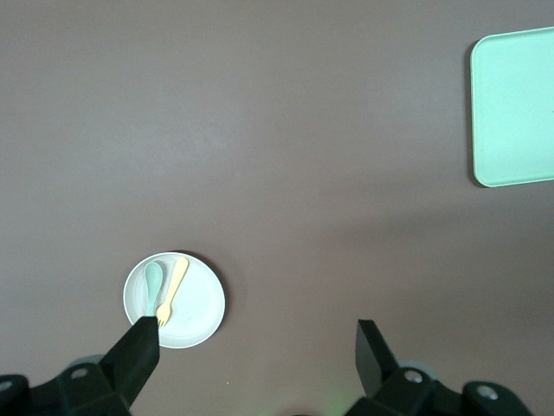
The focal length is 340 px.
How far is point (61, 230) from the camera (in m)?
0.654
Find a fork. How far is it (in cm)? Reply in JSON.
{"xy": [182, 264], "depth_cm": 65.1}
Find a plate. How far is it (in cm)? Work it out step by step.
Location: (512, 64)
Opposite edges: (512, 33), (512, 184)
Apparent span = 184 - 33 = 151 px
Physical span ≈ 26.5 cm
Distance = focal length · physical span / apparent span = 340 · 26.5 / 151 = 59.7 cm
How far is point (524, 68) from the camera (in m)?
0.587
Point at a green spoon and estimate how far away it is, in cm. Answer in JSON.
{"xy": [154, 275], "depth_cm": 65.2}
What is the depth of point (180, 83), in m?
0.607
